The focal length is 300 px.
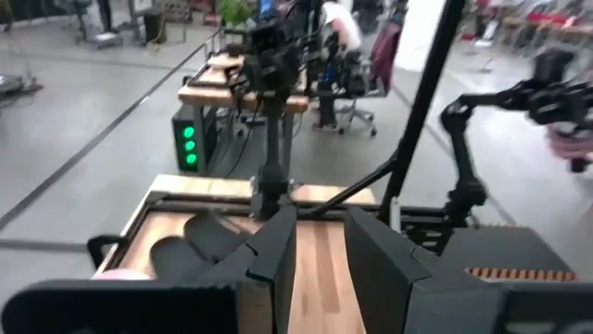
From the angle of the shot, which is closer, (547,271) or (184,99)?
(184,99)

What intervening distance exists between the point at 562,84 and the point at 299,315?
2.535 ft

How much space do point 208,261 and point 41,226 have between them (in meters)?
1.955

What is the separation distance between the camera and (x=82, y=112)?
10.427ft

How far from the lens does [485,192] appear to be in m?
0.907

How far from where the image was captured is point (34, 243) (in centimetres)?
174.5

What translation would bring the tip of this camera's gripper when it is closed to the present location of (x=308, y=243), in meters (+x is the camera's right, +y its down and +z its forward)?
(0.017, 0.193, 0.757)

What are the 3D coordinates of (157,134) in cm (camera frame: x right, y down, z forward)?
(-141.2, -35.6, 298.5)

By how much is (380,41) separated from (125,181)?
9.641 feet

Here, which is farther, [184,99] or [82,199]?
[82,199]

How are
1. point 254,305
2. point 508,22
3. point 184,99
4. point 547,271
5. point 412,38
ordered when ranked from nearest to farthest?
point 254,305
point 184,99
point 547,271
point 412,38
point 508,22

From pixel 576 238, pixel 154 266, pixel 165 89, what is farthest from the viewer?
pixel 165 89

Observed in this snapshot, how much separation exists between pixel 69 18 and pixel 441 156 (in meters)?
6.490

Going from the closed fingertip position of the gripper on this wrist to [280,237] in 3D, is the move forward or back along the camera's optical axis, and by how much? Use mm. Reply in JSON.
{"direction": "back", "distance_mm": 32}

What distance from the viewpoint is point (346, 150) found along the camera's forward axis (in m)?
3.253

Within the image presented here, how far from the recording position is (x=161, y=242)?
588mm

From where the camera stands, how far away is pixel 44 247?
1734 millimetres

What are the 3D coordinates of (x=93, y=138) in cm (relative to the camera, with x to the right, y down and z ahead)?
(-192.0, -29.0, 278.1)

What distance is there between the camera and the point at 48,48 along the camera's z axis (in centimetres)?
474.6

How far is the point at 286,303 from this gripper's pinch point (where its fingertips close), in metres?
0.036

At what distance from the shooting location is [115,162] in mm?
2502

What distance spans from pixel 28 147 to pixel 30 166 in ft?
1.109

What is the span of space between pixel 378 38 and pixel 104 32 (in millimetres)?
4736

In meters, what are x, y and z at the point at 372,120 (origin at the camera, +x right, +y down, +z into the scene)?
(0.980, -0.653, 3.955)

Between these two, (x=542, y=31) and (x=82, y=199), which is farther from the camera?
(x=542, y=31)

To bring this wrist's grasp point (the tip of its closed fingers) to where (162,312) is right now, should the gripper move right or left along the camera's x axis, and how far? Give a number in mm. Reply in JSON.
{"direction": "left", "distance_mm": 26}

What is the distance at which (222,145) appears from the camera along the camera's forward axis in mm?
2732
